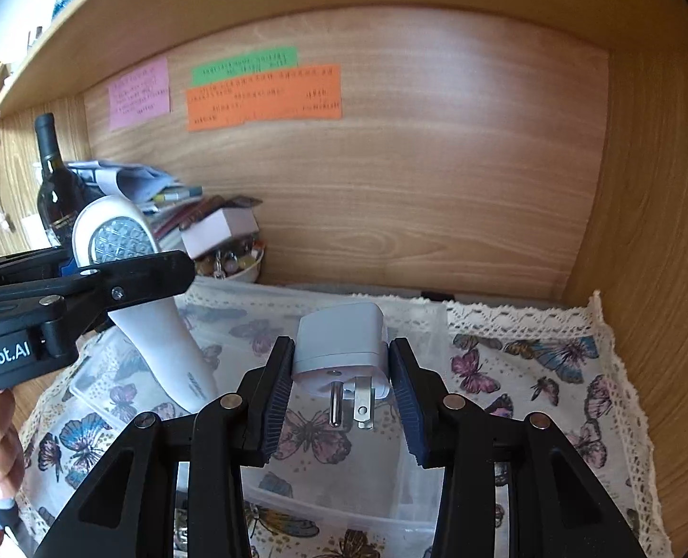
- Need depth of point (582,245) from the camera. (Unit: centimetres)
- 28.3 centimetres.
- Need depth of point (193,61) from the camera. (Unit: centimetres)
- 25.7 centimetres.
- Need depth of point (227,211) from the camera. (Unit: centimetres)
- 31.0 centimetres.
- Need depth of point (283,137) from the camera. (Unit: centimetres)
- 30.6 centimetres.
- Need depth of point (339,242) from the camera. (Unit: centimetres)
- 36.7 centimetres.
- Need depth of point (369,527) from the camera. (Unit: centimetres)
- 13.9 centimetres.
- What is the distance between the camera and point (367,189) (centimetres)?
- 32.3 centimetres.
